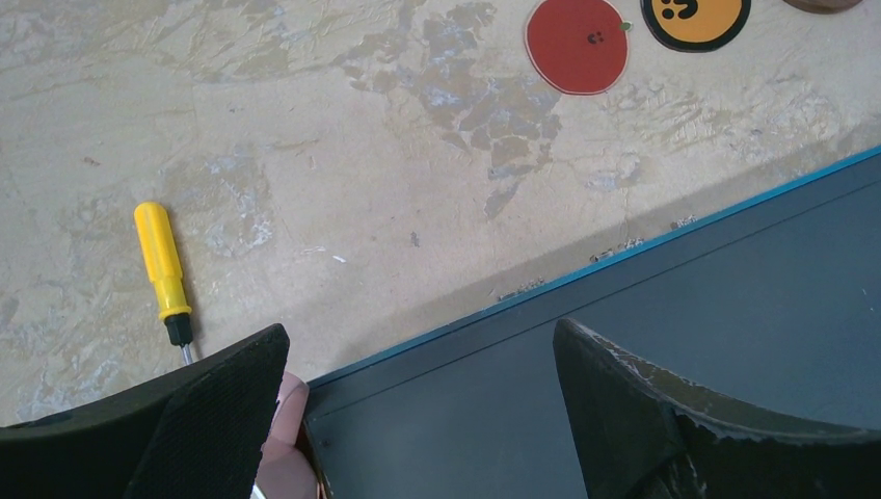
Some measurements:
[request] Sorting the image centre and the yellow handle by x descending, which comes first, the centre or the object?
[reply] the centre
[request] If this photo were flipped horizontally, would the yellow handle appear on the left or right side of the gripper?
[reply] right
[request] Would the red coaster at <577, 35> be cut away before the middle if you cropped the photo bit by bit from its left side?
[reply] no
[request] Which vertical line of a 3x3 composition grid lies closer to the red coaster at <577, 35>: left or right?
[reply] right
